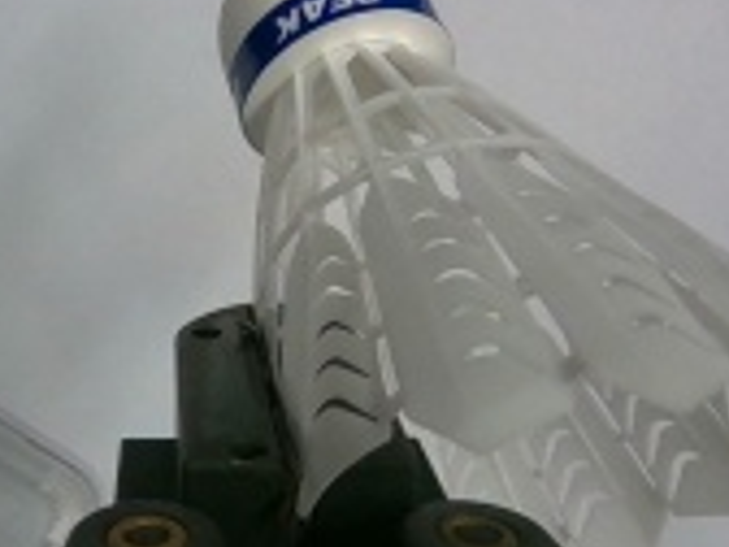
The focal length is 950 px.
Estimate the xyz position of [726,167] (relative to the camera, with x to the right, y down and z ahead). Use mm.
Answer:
(114, -33, 340)

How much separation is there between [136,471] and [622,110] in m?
0.273

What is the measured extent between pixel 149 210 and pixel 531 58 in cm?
13.6

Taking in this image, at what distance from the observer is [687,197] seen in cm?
33.1

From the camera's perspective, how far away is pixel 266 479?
8.3cm

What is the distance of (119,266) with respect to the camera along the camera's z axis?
263 mm

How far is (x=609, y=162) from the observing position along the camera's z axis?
0.325 m

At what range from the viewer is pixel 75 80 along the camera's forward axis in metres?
0.272

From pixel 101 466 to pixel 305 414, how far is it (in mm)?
174

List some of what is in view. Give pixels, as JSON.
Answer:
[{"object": "white plastic shuttlecock", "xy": [483, 293]}]

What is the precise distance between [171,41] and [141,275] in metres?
0.074

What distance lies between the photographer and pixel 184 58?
28.5 cm

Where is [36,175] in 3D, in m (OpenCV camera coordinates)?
(-0.094, -0.029, 0.261)

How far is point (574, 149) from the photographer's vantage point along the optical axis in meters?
0.323

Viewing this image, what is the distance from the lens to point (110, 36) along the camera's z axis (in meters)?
0.279
